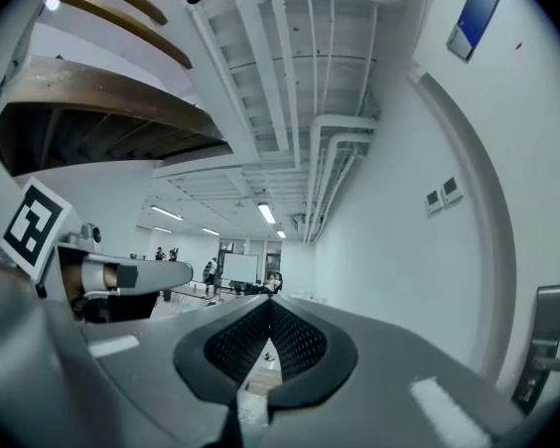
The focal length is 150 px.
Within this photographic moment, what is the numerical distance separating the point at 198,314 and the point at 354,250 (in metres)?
1.598

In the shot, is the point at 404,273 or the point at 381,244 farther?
the point at 381,244

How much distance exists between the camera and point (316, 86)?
71.9 cm

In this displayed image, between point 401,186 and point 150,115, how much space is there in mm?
1392

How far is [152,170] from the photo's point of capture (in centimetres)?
160.2

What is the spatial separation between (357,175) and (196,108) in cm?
153.8

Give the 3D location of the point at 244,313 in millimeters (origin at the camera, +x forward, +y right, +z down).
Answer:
(75, -19, 50)

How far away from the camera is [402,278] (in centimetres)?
65.2

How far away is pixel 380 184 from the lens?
0.945 m

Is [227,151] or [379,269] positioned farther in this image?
[227,151]

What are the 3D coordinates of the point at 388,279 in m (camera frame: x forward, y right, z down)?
(0.788, 0.676, 0.344)

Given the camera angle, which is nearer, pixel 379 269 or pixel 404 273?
pixel 404 273

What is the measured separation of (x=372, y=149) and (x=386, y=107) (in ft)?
1.158

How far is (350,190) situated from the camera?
1651 mm

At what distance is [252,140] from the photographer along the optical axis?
1.279 metres

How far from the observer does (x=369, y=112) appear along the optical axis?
2.882 feet

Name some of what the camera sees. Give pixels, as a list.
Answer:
- door handle (545, 344)

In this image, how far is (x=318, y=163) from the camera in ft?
4.686
